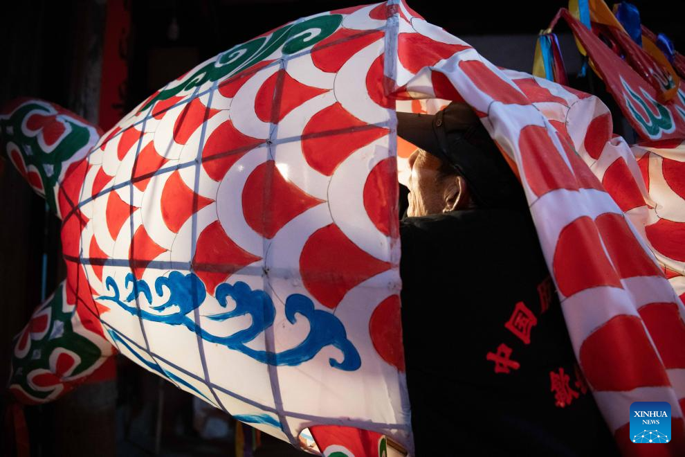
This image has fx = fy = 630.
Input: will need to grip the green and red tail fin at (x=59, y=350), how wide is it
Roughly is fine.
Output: ~19cm
